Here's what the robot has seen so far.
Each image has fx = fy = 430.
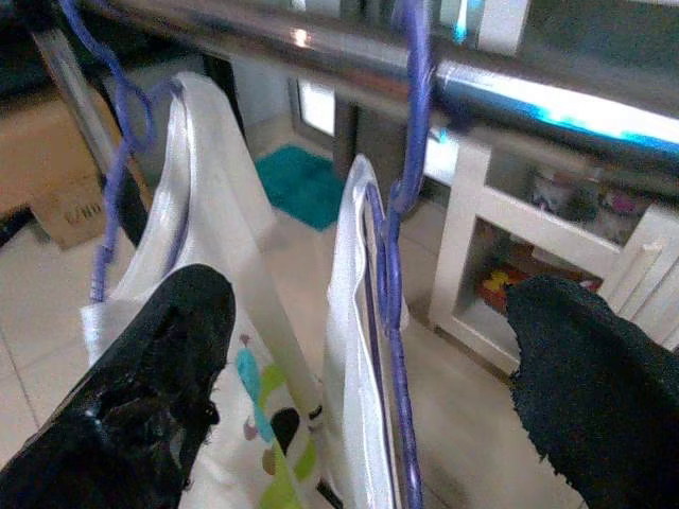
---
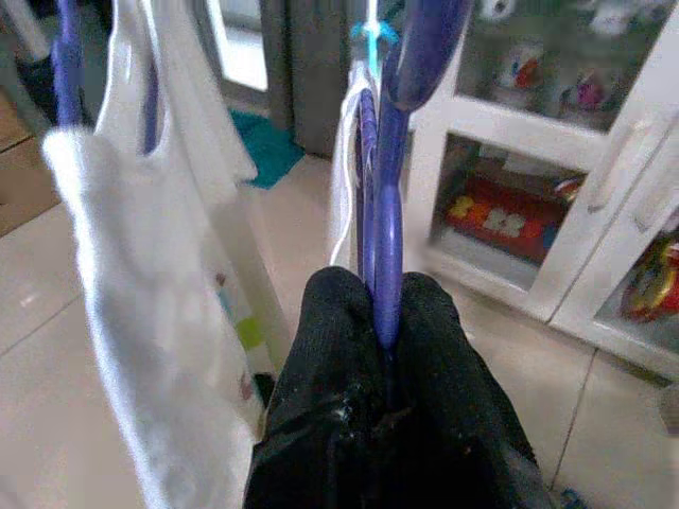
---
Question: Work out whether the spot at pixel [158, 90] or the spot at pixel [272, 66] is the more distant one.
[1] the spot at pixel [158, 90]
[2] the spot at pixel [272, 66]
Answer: 2

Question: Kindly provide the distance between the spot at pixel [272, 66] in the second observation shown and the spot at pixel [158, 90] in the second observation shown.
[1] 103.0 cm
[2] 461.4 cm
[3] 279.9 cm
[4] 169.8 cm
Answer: 1

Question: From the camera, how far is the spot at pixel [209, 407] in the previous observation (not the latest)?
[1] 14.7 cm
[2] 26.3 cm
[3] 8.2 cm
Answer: 3

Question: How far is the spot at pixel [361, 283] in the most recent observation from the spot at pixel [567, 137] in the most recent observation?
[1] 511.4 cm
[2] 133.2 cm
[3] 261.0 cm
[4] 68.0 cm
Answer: 4

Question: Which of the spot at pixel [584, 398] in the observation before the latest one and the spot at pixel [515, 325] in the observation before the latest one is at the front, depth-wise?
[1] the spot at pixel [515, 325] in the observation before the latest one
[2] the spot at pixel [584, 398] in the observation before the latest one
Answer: 2

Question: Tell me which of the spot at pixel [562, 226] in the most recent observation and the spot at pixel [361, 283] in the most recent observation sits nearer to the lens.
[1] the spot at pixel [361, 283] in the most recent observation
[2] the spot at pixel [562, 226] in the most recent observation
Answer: 1

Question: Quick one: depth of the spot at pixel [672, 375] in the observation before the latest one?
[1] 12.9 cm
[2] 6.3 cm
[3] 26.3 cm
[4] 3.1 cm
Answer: 2

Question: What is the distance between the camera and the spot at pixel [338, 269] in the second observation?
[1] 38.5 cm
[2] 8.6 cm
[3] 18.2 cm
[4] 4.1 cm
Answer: 2

